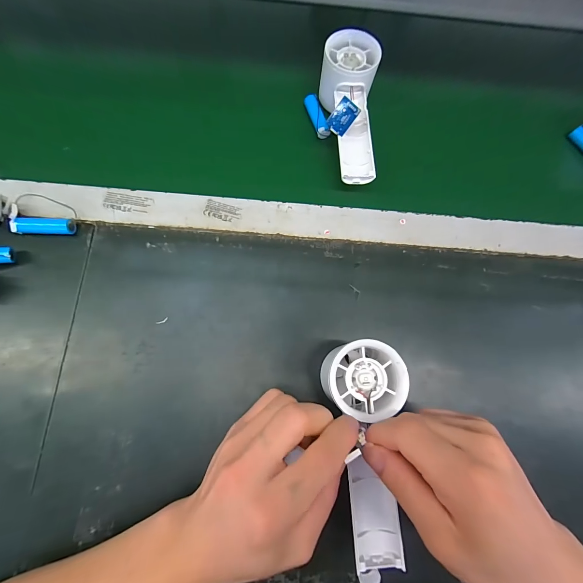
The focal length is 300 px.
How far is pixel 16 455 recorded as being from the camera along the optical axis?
0.769 feet

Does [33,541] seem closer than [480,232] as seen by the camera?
Yes

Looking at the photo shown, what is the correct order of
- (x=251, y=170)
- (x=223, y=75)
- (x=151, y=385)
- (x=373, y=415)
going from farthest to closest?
(x=251, y=170) > (x=223, y=75) > (x=151, y=385) > (x=373, y=415)

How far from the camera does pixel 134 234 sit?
284mm

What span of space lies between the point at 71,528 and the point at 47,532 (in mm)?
17

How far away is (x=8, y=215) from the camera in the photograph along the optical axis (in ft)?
0.880

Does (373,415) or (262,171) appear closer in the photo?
(373,415)

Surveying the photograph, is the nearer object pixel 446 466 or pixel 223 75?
pixel 446 466

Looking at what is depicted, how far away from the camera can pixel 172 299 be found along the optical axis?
0.272 metres

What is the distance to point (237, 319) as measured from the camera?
27.6 cm

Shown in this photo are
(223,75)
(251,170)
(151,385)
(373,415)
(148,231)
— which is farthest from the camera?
(251,170)

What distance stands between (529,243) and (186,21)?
1148mm

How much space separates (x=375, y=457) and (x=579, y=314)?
265 mm

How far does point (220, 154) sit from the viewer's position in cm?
115.0

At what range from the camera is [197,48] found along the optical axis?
0.972 metres

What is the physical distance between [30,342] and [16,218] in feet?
0.378

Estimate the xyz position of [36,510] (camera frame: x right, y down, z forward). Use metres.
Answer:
(-0.196, 0.168, 0.227)

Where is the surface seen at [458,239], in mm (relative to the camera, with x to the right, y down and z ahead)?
(173, -53, 305)

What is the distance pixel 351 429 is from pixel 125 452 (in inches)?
7.31

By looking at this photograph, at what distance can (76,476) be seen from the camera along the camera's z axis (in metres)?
0.235

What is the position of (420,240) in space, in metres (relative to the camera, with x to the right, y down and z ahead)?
(0.132, -0.052, 0.303)

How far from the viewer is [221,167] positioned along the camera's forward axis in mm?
1170

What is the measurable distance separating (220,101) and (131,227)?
1013 mm
